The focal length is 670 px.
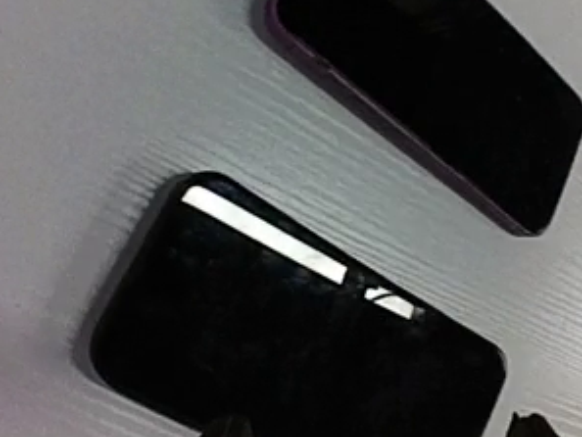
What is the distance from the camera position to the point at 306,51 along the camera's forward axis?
0.21 meters

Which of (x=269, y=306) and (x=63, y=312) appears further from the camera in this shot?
(x=269, y=306)

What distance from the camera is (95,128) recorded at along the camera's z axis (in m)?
0.19

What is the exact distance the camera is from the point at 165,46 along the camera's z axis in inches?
7.92

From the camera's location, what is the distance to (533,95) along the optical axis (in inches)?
10.09

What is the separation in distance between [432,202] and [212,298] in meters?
0.09

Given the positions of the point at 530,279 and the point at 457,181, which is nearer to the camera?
the point at 457,181

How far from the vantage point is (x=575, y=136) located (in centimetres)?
26.7

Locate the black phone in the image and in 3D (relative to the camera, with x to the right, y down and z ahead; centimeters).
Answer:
(296, 347), at (0.1, 4.1, 21.2)

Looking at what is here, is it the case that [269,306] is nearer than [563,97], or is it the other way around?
[269,306]

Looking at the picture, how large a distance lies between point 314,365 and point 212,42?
0.357 feet

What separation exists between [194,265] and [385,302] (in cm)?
6.8

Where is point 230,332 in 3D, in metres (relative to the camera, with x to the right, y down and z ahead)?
(-0.019, 0.035, 0.202)

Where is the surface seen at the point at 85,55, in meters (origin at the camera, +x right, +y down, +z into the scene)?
(-0.062, -0.047, 0.190)

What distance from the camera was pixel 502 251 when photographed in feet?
0.85

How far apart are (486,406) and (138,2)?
0.19 meters

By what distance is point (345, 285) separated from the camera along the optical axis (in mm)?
220

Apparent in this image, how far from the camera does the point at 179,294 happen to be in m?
0.20
